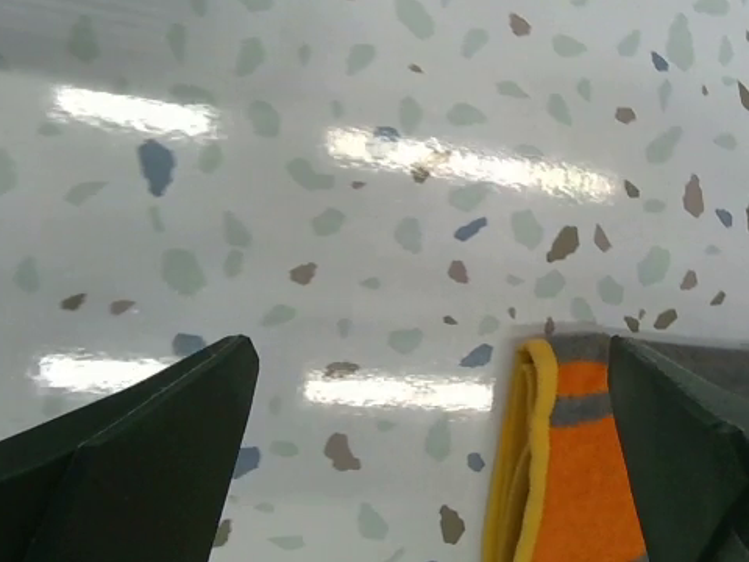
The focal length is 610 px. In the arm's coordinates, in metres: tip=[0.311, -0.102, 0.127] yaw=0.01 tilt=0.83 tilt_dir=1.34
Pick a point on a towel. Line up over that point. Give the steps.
Towel: pixel (557, 559)
Spot straight below the gripper: (369, 294)
Error right in the picture ~ 0.082 m
Error up in the picture ~ -0.120 m
Picture right, in the arm's axes = (cos(yaw), sin(yaw)) = (cos(0.01), sin(0.01)) = (1.000, 0.010)
Picture up, in the arm's axes = (-sin(yaw), cos(yaw)) = (-0.010, 1.000)
Move = error right * picture right + error up * picture up = 0.082 * (1.000, 0.010) + (-0.120) * (-0.010, 1.000) = (0.083, -0.119) m
Goal = tip + move = (0.311, -0.102) + (0.083, -0.119) = (0.394, -0.221) m
Length of the move = sqrt(0.083**2 + (-0.119)**2) = 0.145 m
Lined up before the move (within 0.02 m)? 0.145 >= 0.02, so no
